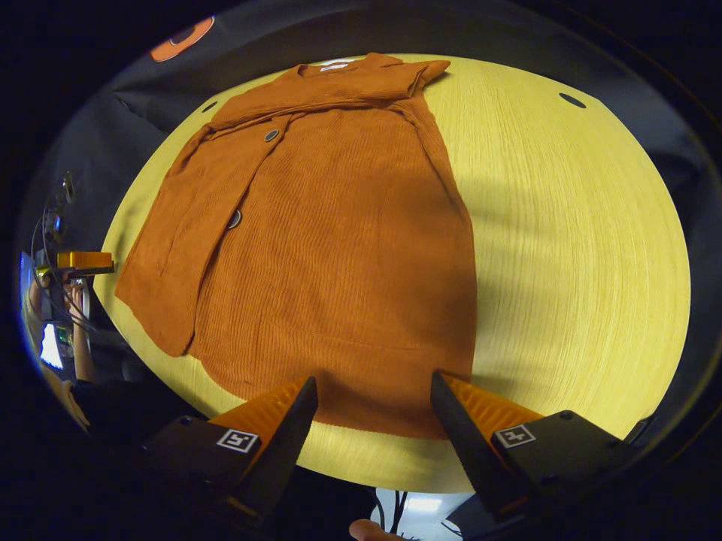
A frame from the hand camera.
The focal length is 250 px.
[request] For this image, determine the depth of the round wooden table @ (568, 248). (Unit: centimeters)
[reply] about 13.6 centimeters
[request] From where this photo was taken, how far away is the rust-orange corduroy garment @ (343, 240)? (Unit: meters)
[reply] about 0.171 meters
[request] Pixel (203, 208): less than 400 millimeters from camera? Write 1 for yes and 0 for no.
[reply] 1
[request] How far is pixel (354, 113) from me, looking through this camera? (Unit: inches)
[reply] about 8.8 inches
